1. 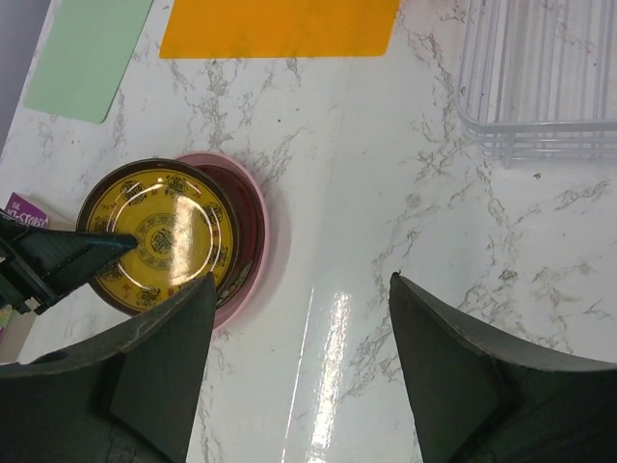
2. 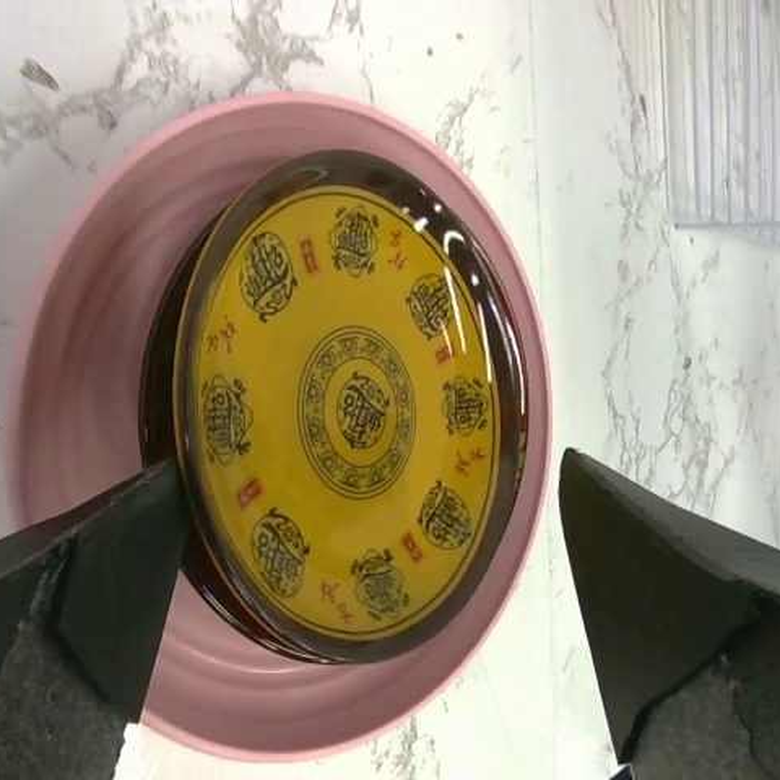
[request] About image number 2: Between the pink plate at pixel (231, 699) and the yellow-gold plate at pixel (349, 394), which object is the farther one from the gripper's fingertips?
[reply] the pink plate
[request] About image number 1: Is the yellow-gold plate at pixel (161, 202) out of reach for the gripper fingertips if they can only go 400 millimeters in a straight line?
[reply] no
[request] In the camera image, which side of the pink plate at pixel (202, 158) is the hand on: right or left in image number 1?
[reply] right
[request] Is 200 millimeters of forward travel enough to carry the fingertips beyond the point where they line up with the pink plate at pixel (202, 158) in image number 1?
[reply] no
